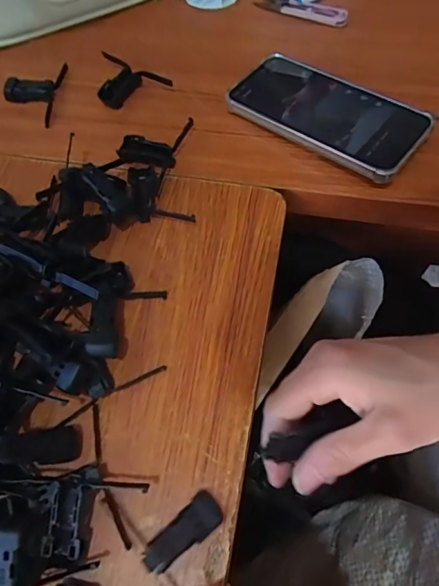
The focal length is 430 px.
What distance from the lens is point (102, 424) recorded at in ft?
0.898

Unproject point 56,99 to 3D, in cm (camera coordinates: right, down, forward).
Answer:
(-15.8, -18.7, 41.2)

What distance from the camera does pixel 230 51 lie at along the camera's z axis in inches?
17.22

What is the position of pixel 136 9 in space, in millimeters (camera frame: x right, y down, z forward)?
(-91, -311, 467)

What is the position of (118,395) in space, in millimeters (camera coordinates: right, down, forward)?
(-67, 67, 281)

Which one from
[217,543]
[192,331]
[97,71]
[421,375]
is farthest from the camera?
[97,71]

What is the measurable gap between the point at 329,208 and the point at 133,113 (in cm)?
20.2

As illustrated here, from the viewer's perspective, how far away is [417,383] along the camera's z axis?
19.6 centimetres

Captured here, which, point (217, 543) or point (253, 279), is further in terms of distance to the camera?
point (253, 279)

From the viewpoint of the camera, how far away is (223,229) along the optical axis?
0.335m

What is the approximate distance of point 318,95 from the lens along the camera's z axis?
377mm

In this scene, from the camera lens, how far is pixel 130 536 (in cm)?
24.3

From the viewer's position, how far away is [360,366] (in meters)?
0.203

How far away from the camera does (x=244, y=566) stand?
0.418 metres

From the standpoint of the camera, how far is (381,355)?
204mm

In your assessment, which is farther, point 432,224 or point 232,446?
point 432,224

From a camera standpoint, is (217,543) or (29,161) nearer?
(217,543)

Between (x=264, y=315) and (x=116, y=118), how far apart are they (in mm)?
242

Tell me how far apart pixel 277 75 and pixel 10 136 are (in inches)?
9.82

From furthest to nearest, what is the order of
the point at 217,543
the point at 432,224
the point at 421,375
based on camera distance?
the point at 432,224 → the point at 217,543 → the point at 421,375

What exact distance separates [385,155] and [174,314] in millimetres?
207

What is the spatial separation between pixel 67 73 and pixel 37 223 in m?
0.191

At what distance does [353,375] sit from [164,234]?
0.191 meters
